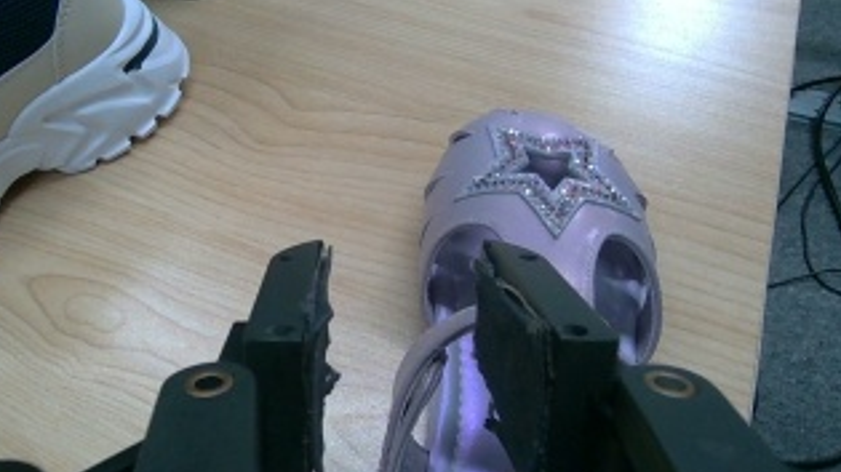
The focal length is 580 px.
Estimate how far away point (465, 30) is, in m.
0.283
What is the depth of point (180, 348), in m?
0.192
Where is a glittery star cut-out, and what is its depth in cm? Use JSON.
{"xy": [537, 161], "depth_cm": 16.5}
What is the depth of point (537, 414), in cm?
7.6
